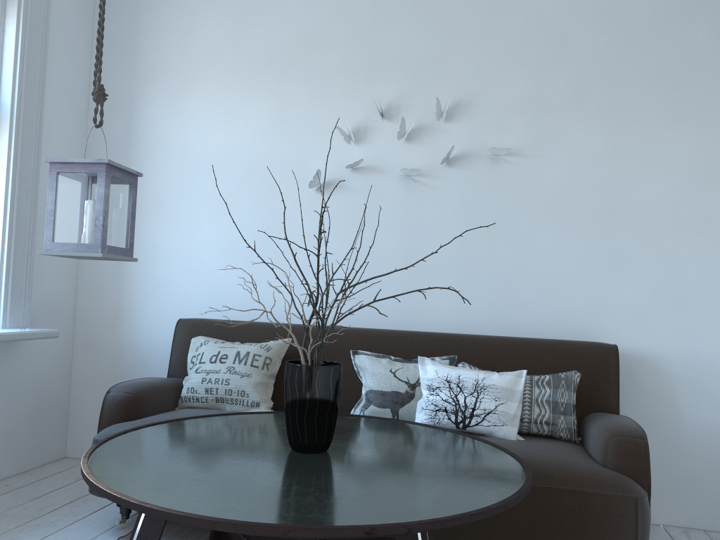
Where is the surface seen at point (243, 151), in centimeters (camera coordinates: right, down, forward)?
(-63, -71, 339)

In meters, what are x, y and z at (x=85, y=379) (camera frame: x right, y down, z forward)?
(-1.56, 0.55, 3.53)

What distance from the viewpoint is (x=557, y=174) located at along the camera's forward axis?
3.05 meters

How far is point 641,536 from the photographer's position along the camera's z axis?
2058mm

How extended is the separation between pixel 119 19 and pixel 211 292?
168cm

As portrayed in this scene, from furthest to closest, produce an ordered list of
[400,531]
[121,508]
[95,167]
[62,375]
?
1. [62,375]
2. [121,508]
3. [95,167]
4. [400,531]

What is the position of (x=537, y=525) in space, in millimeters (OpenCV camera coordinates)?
(587, 807, 2060)

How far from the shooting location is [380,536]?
1326 millimetres

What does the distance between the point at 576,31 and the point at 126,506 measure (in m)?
2.88

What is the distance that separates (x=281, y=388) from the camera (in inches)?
117

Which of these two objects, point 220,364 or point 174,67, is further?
point 174,67

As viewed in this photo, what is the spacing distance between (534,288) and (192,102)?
210cm

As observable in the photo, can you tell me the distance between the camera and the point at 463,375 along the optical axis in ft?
8.46

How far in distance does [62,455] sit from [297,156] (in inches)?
84.1

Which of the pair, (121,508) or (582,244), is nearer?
(121,508)

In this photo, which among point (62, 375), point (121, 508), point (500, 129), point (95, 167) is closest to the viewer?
point (95, 167)

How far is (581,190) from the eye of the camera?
302cm

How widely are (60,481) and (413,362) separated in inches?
73.7

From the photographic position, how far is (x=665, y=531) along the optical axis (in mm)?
2799

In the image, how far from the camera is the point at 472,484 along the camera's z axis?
5.39 ft

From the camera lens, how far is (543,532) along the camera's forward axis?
6.74 ft

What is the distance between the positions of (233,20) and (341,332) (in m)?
1.84
